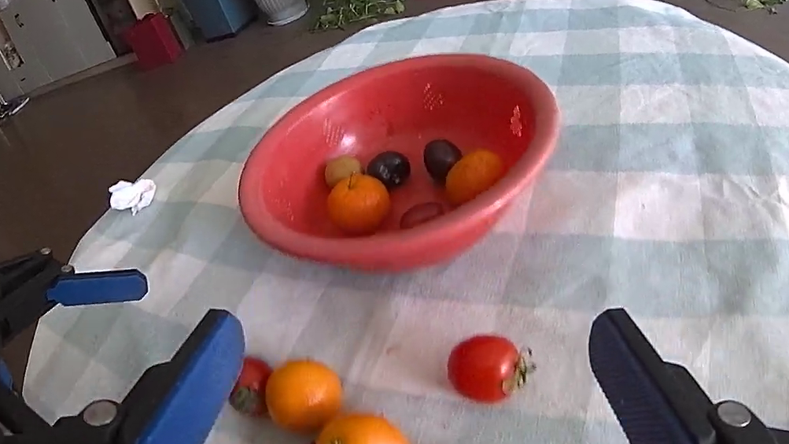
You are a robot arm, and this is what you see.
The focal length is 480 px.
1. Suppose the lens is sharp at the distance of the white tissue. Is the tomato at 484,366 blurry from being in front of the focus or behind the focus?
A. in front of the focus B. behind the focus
A
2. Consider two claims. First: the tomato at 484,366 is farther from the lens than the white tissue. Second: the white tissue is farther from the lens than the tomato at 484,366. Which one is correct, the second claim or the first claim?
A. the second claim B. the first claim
A
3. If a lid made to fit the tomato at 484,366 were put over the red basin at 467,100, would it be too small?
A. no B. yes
B
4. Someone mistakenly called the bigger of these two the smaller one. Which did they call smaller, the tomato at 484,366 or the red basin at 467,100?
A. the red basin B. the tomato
A
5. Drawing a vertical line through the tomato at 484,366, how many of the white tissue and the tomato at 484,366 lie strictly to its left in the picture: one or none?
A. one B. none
A
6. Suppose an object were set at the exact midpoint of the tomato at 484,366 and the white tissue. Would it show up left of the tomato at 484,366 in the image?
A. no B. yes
B
